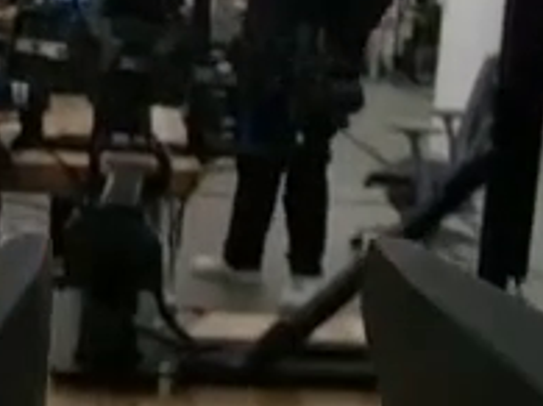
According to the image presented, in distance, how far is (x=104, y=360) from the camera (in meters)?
0.833

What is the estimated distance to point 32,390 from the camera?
0.093 metres

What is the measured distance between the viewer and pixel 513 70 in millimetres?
829

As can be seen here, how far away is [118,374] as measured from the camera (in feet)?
2.729

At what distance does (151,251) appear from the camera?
0.841 metres

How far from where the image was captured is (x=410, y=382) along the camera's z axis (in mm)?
95

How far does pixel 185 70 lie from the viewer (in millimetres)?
711

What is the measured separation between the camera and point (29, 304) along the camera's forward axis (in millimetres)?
88
